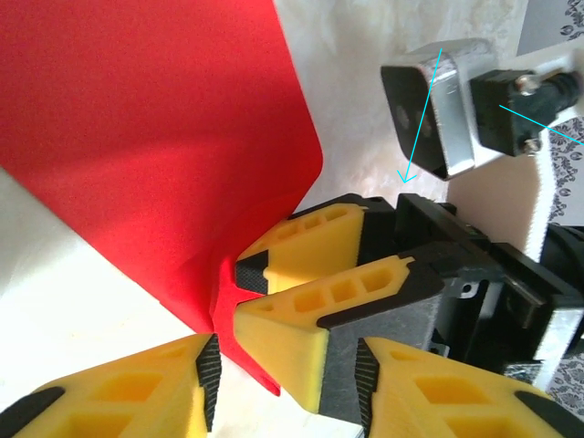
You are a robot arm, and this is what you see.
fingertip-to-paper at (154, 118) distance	0.084 m
